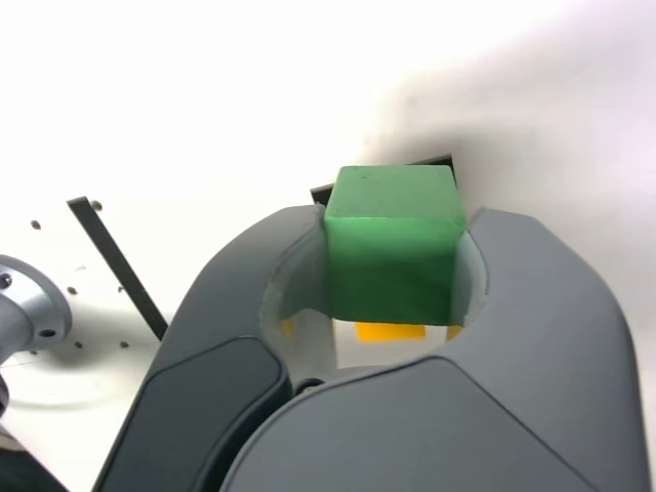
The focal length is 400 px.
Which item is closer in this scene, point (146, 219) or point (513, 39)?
point (513, 39)

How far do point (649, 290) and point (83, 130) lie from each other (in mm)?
423

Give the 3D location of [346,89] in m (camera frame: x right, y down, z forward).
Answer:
(0.014, -0.097, 0.246)

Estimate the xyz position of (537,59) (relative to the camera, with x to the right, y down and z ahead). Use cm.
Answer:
(12.1, -10.6, 22.5)

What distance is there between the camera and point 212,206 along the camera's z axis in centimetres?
29.8

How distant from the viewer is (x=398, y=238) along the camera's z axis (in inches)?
4.11

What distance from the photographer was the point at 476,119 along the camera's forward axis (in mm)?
245

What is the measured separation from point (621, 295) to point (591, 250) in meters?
0.049

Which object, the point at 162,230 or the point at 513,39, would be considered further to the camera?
the point at 162,230

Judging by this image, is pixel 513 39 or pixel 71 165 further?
pixel 71 165

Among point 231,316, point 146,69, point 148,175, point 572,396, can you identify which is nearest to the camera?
point 572,396

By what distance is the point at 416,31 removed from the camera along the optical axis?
226 millimetres

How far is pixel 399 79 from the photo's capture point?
24.0 cm

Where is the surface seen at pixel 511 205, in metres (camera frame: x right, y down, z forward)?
(0.127, -0.028, 0.270)

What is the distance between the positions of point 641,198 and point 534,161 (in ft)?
0.246

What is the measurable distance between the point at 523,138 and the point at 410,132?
0.229 ft

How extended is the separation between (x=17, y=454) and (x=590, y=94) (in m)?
0.722

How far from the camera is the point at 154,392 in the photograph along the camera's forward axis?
0.068 meters

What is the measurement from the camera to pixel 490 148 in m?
0.253

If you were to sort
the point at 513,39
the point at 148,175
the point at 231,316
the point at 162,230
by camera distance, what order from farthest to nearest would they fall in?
the point at 162,230, the point at 148,175, the point at 513,39, the point at 231,316

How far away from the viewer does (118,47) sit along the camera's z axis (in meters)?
0.250

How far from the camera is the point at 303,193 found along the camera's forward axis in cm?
28.4

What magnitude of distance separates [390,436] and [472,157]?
0.237 m
